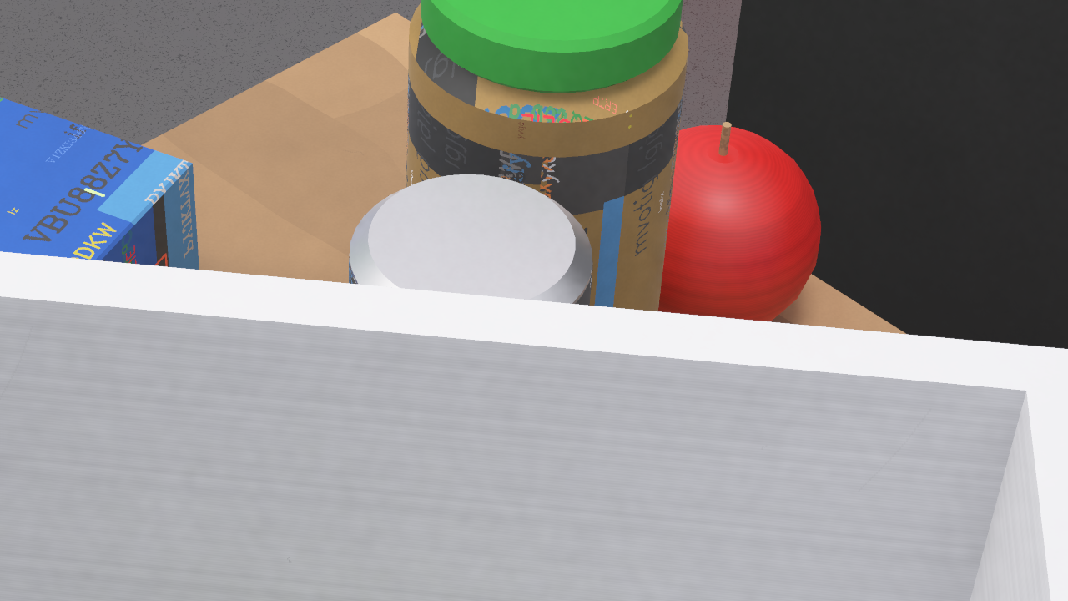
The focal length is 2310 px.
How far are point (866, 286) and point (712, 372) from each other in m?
0.60

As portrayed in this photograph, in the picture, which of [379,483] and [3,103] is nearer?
[379,483]

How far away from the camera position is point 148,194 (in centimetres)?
60.2

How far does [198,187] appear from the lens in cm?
71.8

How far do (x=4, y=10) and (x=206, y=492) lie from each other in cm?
159.3

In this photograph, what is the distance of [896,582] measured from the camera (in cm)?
45.7

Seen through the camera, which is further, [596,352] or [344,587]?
[344,587]

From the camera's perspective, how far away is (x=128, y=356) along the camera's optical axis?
0.43 meters

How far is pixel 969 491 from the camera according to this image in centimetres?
43.8

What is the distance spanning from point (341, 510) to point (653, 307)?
0.17 meters

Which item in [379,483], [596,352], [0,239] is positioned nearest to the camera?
[596,352]

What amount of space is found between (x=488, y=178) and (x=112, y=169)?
139mm

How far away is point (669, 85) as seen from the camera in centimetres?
54.8

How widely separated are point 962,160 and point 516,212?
467mm

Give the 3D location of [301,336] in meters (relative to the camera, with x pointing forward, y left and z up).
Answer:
(0.425, 0.043, -0.007)

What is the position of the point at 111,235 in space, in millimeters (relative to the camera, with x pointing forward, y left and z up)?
(589, 108, 17)

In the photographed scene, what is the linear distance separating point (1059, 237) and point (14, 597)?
54.7 cm

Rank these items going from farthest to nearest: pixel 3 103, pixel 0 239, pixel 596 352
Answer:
pixel 3 103
pixel 0 239
pixel 596 352

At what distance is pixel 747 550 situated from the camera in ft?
1.49

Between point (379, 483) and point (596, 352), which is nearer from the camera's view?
point (596, 352)

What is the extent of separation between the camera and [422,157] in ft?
1.85

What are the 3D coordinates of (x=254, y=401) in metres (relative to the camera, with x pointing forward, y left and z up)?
(0.438, 0.053, -0.019)

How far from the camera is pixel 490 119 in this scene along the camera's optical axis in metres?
0.54
